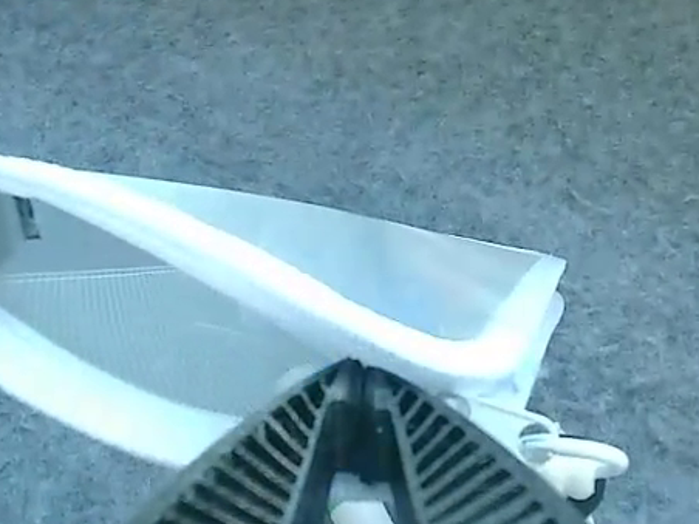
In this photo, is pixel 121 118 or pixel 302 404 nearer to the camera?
pixel 302 404

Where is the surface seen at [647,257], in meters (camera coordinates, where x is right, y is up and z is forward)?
(0.147, 0.002, 0.334)

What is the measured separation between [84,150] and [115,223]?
1.100ft

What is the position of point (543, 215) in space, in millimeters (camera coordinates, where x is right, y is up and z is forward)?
(102, 24, 359)

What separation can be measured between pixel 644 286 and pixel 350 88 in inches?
8.49

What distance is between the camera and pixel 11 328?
18.2 cm

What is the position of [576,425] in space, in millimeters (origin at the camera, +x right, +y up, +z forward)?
(102, -74, 308)

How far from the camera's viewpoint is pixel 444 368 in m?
0.137

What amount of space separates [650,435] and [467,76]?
0.231 meters

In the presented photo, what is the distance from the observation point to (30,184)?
0.164m

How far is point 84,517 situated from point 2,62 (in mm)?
343

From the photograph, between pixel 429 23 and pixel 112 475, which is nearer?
pixel 112 475

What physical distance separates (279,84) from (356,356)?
34.3 centimetres

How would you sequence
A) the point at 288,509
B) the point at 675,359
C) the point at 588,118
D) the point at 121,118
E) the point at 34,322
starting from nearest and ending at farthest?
the point at 288,509 < the point at 34,322 < the point at 675,359 < the point at 588,118 < the point at 121,118

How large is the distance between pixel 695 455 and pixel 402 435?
233 millimetres

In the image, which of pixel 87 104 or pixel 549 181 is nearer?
pixel 549 181

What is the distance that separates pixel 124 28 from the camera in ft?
1.689

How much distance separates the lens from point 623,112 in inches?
14.80

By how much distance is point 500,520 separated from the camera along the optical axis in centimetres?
9.0

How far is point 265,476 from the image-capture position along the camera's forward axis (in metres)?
0.101

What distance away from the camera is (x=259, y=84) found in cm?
45.7

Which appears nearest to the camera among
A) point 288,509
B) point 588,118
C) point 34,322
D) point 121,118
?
point 288,509

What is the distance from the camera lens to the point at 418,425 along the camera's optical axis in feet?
0.385
